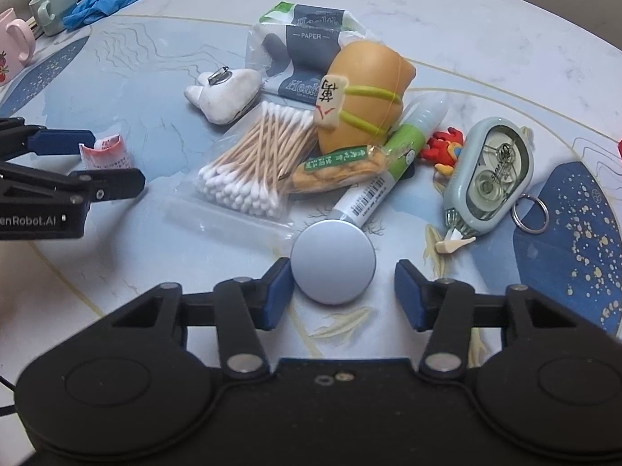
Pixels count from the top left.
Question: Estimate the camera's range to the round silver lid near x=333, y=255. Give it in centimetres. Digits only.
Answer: 14.4

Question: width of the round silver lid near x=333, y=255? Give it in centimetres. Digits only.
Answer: 3.9

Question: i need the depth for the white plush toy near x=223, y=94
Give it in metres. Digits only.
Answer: 0.209

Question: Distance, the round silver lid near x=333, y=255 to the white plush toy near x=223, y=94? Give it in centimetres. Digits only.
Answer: 13.7

